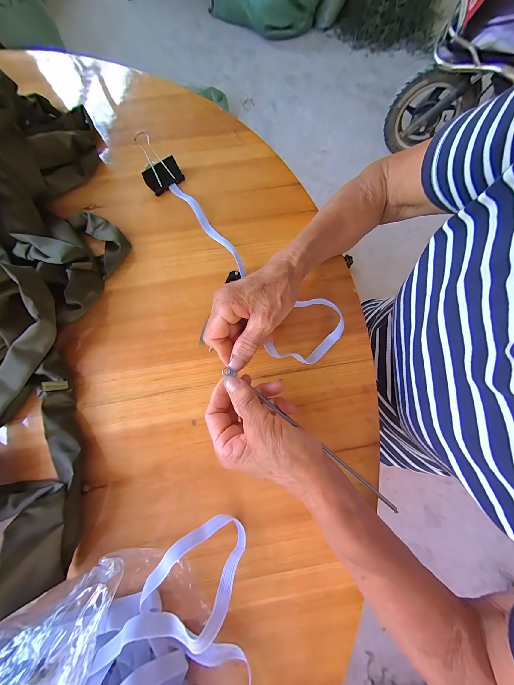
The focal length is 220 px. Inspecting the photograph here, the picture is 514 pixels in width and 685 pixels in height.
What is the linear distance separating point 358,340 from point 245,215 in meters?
0.23

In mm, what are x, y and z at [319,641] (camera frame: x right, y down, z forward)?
(55, 266, 193)

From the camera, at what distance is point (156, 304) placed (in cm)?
27.6

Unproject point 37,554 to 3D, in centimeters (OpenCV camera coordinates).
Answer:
(-16.7, 16.2, 16.6)

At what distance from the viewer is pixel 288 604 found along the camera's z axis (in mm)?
199

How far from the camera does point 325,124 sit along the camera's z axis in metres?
1.31

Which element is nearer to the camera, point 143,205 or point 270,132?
point 143,205

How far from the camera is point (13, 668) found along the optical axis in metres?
0.14

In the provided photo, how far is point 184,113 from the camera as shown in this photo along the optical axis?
35.8 cm

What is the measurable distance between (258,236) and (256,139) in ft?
0.60

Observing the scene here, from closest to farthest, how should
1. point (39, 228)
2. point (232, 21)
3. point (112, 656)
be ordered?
point (112, 656)
point (39, 228)
point (232, 21)

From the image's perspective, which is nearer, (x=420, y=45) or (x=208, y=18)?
(x=420, y=45)

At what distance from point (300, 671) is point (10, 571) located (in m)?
0.25

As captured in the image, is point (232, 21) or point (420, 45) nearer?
point (420, 45)

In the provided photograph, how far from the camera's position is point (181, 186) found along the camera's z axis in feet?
1.05

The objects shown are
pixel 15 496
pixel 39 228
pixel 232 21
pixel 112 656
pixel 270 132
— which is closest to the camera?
pixel 112 656

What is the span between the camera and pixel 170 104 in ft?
1.19

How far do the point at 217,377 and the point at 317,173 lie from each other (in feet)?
5.10

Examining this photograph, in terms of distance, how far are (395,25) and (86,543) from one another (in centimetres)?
265.6

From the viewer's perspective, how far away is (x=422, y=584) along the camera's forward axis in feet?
0.56

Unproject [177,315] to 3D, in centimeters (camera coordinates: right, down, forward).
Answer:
(-9.9, -3.4, 27.2)

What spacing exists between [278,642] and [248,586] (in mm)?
48

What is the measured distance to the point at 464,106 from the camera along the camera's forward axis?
0.97 metres
